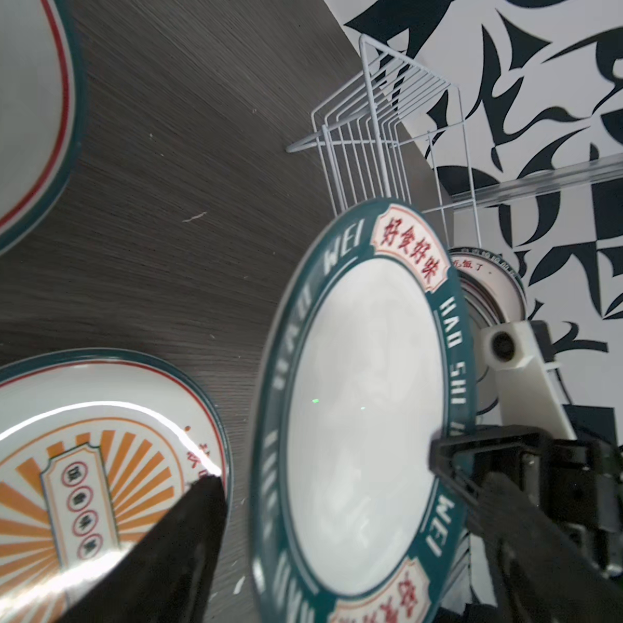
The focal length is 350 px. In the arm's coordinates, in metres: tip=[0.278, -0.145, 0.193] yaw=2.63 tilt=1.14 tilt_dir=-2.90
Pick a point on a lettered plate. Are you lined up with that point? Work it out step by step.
Lettered plate: pixel (344, 329)
Going straight down, the gripper lands at: (87, 442)
Gap right in the image: about 0.035 m
Gap up in the image: about 0.047 m
Image right, in the arm's axes = (cos(yaw), sin(yaw)) = (cos(2.63), sin(2.63)) = (-0.872, 0.490)
Image up, in the arm's axes = (-sin(yaw), cos(yaw)) = (-0.490, -0.872)
Move = gap right * image right + gap up * image up = 0.035 * (-0.872, 0.490) + 0.047 * (-0.490, -0.872) = (-0.054, -0.024) m
Target = tip + move = (0.278, -0.145) + (-0.054, -0.024) = (0.224, -0.169) m
Distance to move = sqrt((-0.054)^2 + (-0.024)^2) = 0.059 m
Lined up (within 0.02 m)? 0.059 >= 0.02, so no
